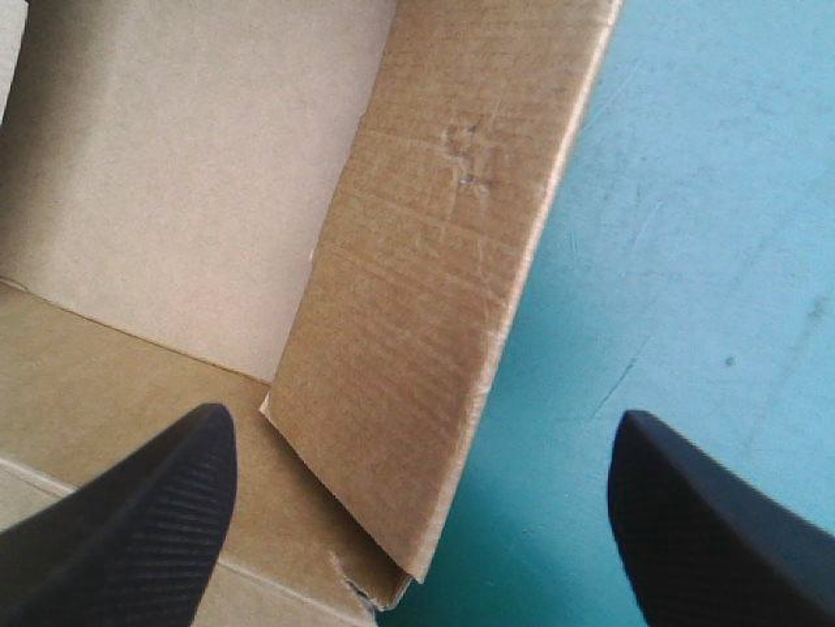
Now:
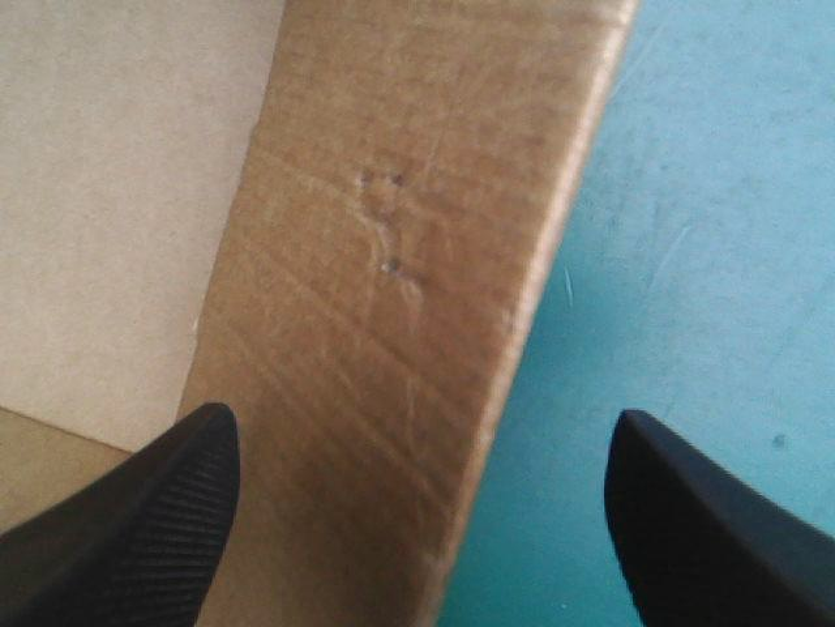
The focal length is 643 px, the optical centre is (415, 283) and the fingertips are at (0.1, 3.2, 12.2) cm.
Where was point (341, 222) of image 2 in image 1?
[431, 162]
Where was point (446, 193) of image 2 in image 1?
[505, 129]
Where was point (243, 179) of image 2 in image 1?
[352, 152]
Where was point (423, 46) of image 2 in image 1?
[491, 48]
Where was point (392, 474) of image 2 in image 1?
[467, 296]
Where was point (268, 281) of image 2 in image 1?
[373, 211]
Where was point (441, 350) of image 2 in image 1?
[501, 217]
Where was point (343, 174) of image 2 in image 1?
[433, 132]
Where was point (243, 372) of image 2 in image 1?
[354, 273]
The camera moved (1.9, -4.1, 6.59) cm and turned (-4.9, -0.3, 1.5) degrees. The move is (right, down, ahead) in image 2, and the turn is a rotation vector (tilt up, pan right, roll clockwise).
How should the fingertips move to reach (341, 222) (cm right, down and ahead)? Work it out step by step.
Match in image 1: (431, 162)
Lens distortion: small
With the camera's turn undone = (431, 162) rotated by (4.9, 0.3, -1.5) degrees = (431, 104)
Shift in y = 104 - 222 = -118 px
Pixels from centre = 104 - 283 = -179 px
Depth = (focal length * move down - pixels from centre * move ahead) / shift = (643 * (-4.1) - (-179) * 6.59) / (-118) = (-2636.3 - (-1179.61)) / (-118) = -1456.69 / (-118) = 12.3 cm
Right of the camera = (x - centre x) * depth / focal length = (341 - 415) * 12.3 / 643 = -1.4 cm
Down from the camera = (y - centre y) * depth / focal length = (222 - 283) * 12.3 / 643 = -1.2 cm
From the fingertips = (right, down, depth) - fingertips = (-1.4, -1.2, 12.3) - (0.1, 3.2, 12.2) = (-1.5, -4.4, 0.1) cm
Between the fingers? no
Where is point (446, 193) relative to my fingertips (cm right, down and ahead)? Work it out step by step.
Match in image 1: (505, 129)
Lens distortion: small
With the camera's turn undone = (505, 129) rotated by (4.9, 0.3, -1.5) degrees = (506, 67)
Shift in y = 67 - 193 = -126 px
Pixels from centre = 67 - 283 = -216 px
Depth = (focal length * move down - pixels from centre * move ahead) / shift = (643 * (-4.1) - (-216) * 6.59) / (-126) = (-2636.3 - (-1423.44)) / (-126) = -1212.86 / (-126) = 9.6 cm
Right of the camera = (x - centre x) * depth / focal length = (446 - 415) * 9.6 / 643 = 0.5 cm
Down from the camera = (y - centre y) * depth / focal length = (193 - 283) * 9.6 / 643 = -1.3 cm
From the fingertips = (right, down, depth) - fingertips = (0.5, -1.3, 9.6) - (0.1, 3.2, 12.2) = (0.4, -4.5, -2.6) cm
Between the fingers? no
